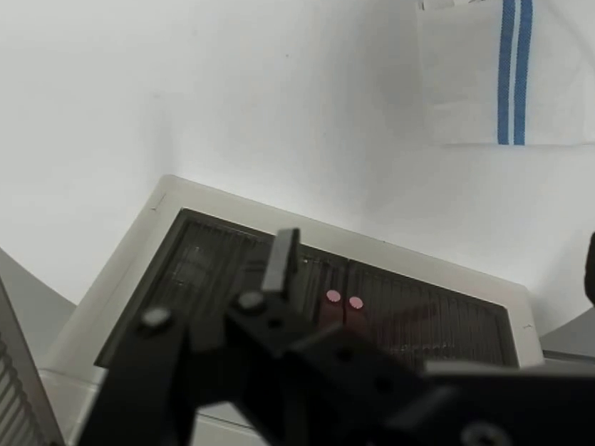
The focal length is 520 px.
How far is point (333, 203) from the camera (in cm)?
62.9
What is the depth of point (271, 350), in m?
0.100
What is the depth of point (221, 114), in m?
0.568
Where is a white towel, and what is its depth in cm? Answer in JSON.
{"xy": [509, 76], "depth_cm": 49.6}
